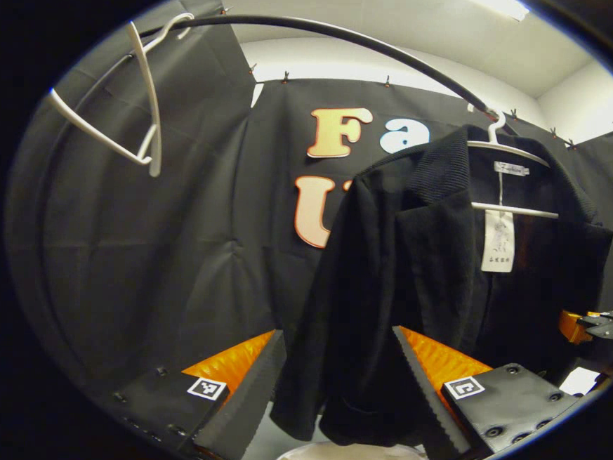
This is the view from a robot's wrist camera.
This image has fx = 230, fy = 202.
Input: How far is the spot at pixel (387, 147) from the spot at pixel (345, 148)? Give it in centimeters. Round it. Tell me briefly.
Output: roughly 18 cm
Input: How far is the spot at pixel (345, 81) from the spot at pixel (220, 217)? Give it in centimeters. Round it. Tell me briefly.
Output: roughly 102 cm
Input: How far is the spot at pixel (170, 290) from the spot at pixel (379, 317)? Give it in centimeters. Round it. Tell me briefly.
Output: roughly 58 cm
Input: Measured from the camera, is the spot at pixel (345, 81) farther than the spot at pixel (387, 147)?
Output: Yes.
Input: How far is the spot at pixel (220, 217) from me, looking through this camera? Give it in centimeters. Round it. Answer in a sentence.
Output: The depth is 82 cm.
Input: For the spot at pixel (345, 148) and the spot at pixel (170, 290), which is farther from the camera? Answer in a sentence.
Output: The spot at pixel (345, 148) is further away.
Input: Which sits further from the lens, the spot at pixel (297, 156) or the spot at pixel (379, 317)? Answer in a sentence.
Output: That's the spot at pixel (297, 156).
